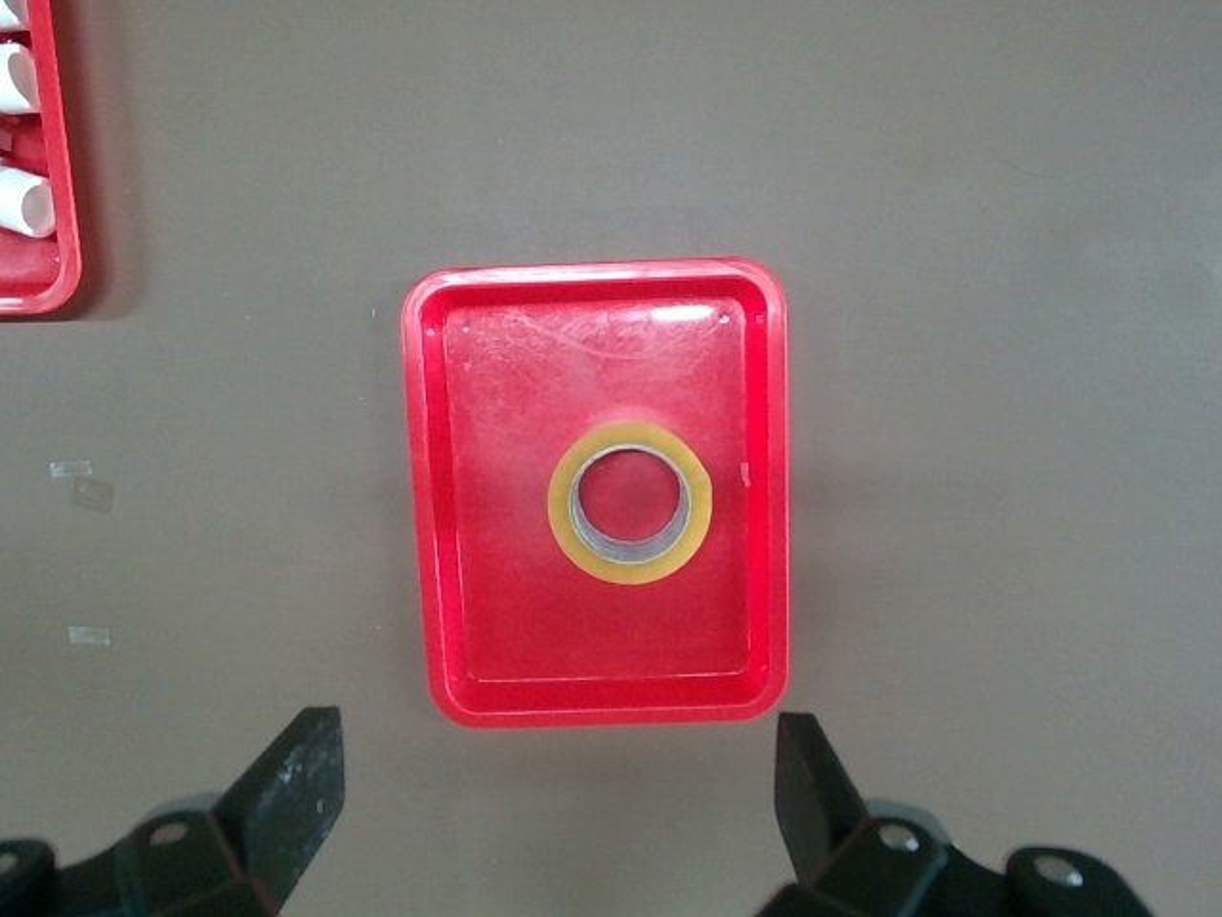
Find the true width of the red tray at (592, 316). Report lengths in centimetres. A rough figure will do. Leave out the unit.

27

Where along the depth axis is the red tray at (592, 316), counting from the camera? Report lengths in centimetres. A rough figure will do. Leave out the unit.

54

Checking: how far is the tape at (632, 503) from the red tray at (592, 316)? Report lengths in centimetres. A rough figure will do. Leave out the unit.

14

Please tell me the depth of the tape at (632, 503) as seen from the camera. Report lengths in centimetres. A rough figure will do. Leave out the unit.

55

